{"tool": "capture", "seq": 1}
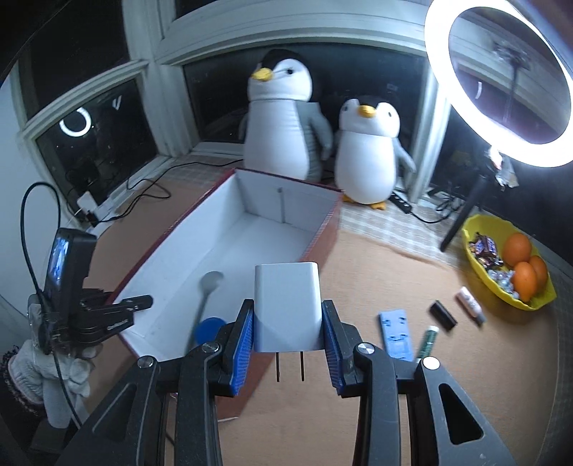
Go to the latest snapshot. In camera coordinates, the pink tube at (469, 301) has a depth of 25 cm.
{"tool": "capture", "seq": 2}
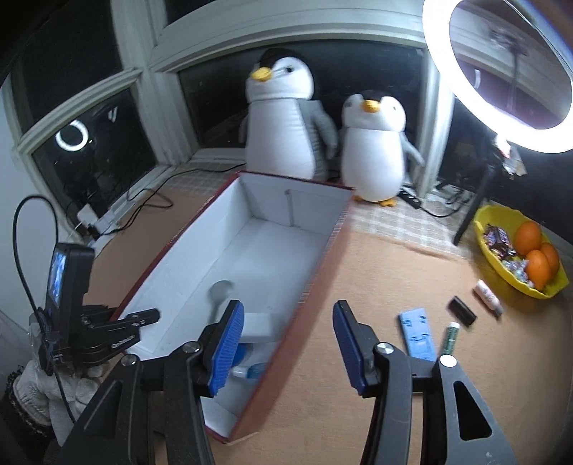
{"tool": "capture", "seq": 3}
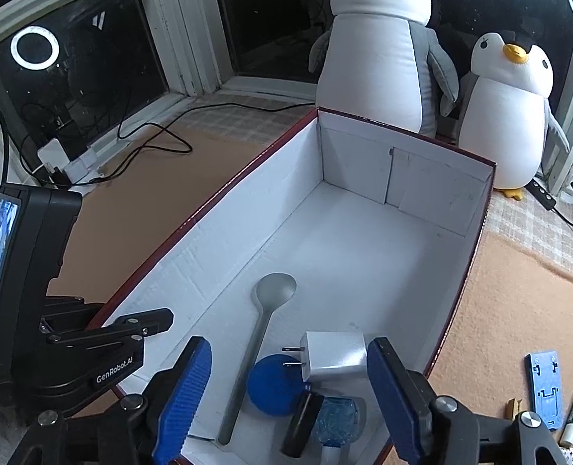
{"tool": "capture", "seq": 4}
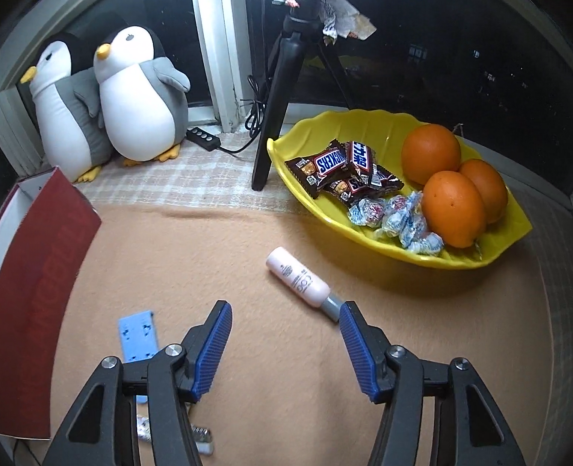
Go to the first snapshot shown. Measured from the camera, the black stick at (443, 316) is 25 cm away.
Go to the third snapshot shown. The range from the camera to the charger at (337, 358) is 21 cm.
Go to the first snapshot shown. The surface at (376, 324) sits 27 cm from the camera.
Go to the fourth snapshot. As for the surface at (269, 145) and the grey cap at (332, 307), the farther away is the surface at (269, 145).
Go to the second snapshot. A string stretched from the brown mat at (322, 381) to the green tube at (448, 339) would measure 17 cm.
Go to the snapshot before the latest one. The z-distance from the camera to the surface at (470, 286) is 26 cm.
